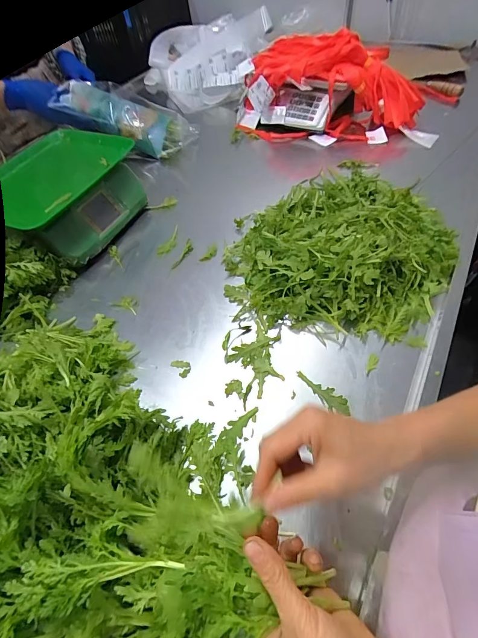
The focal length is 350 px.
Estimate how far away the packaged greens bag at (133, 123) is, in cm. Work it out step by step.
Endpoints: (57, 90), (186, 145)
Physical size ≈ 32.9 cm
Apparent size = √((186 − 57)² + (145 − 90)²) = 140 px
Distance from the camera = focal length × physical size ÷ apparent size = 350 × 32.9 ÷ 140 = 82.2 cm
